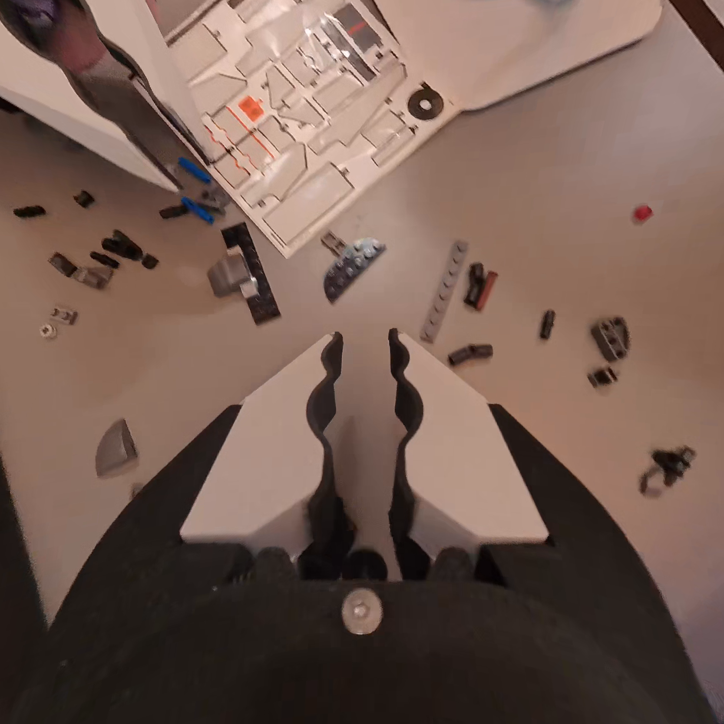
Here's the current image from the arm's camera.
Q: camera to the surface at column 546, row 309 distance pls
1: 122 millimetres 2: 204 millimetres
A: 2
Q: How much extra depth does the surface at column 127, row 83 have over the surface at column 92, row 488?
1: 47 millimetres 2: 29 millimetres
A: 1
Q: Tell me whether the surface at column 358, row 532 is closer to the camera than the surface at column 54, row 145.
1: No 2: Yes
A: 2
Q: Estimate how far from the lens the surface at column 598, row 212 is.
1: 213 millimetres 2: 887 millimetres 3: 435 millimetres
A: 1
Q: Give me the range from the camera to the surface at column 550, row 530.
1: 63 millimetres 2: 40 millimetres
A: 1
Q: Length of the straight line joining the surface at column 54, row 145 and the surface at column 550, row 530?
1: 665 millimetres 2: 343 millimetres
A: 2
Q: What's the straight distance from the surface at column 546, row 309 over to the surface at column 598, row 212?
1: 71 millimetres 2: 36 millimetres
A: 1
Q: Tell me the distance between the surface at column 92, row 488 and the surface at column 358, row 532.
1: 35 millimetres 2: 152 millimetres 3: 73 millimetres
A: 2
